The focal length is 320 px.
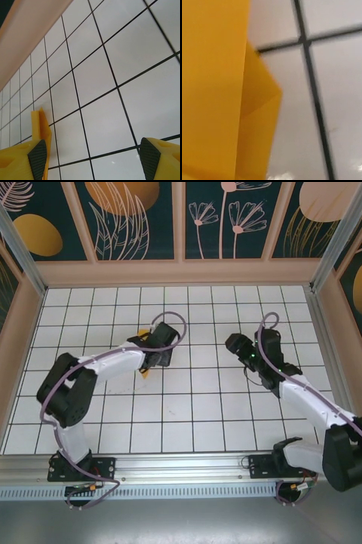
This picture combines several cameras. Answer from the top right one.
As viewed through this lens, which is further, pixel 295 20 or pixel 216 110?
pixel 295 20

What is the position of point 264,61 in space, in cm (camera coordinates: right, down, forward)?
(-0.4, -1.4, 15.4)

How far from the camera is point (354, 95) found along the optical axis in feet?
0.478

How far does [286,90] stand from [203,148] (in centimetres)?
4.7

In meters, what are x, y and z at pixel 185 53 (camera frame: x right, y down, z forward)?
(-0.039, -0.016, 0.141)

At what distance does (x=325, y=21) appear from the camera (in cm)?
15.3

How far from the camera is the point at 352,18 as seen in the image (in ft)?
0.499

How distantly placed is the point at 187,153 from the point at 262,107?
40 mm

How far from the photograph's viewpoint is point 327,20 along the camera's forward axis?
0.503 ft

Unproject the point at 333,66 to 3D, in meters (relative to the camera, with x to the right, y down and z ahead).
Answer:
(0.029, -0.011, 0.149)

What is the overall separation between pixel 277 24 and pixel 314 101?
4.2cm

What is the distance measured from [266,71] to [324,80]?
2.8 centimetres

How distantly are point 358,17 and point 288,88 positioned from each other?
0.152ft

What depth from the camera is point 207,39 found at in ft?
0.454

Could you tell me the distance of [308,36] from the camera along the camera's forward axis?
0.153 metres

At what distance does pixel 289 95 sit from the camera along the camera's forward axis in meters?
0.149

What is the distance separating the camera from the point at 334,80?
0.486 ft

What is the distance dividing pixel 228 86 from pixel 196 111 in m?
0.019

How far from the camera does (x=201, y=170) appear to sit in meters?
0.136
